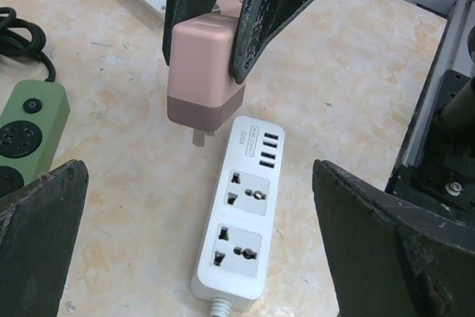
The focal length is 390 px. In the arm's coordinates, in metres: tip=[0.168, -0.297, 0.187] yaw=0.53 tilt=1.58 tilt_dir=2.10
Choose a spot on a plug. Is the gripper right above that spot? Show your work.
Plug: pixel (204, 97)
Where the gripper would land: (171, 301)
Gap right in the picture: about 0.002 m
Gap up in the picture: about 0.033 m
Picture right, in the arm's axes = (cos(yaw), sin(yaw)) = (cos(0.53), sin(0.53)) = (0.863, 0.506)
Picture up, in the arm's axes = (-sin(yaw), cos(yaw)) = (-0.506, 0.863)
Move = gap right * picture right + gap up * picture up = 0.002 * (0.863, 0.506) + 0.033 * (-0.506, 0.863) = (-0.015, 0.029) m
New position = tip + move = (0.168, -0.297) + (-0.015, 0.029) = (0.153, -0.268) m
Distance to move = sqrt((-0.015)^2 + 0.029^2) = 0.033 m
Lined up (within 0.02 m)? 0.033 >= 0.02, so no
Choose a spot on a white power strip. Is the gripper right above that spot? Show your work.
White power strip: pixel (227, 283)
Where the gripper would land: (171, 301)
Gap right in the picture: about 0.036 m
Gap up in the picture: about 0.004 m
Picture right, in the arm's axes = (cos(yaw), sin(yaw)) = (cos(0.53), sin(0.53)) = (0.863, 0.506)
Picture up, in the arm's axes = (-sin(yaw), cos(yaw)) = (-0.506, 0.863)
Move = gap right * picture right + gap up * picture up = 0.036 * (0.863, 0.506) + 0.004 * (-0.506, 0.863) = (0.029, 0.022) m
New position = tip + move = (0.168, -0.297) + (0.029, 0.022) = (0.197, -0.275) m
Distance to move = sqrt(0.029^2 + 0.022^2) = 0.036 m
Lined up (within 0.02 m)? 0.036 >= 0.02, so no
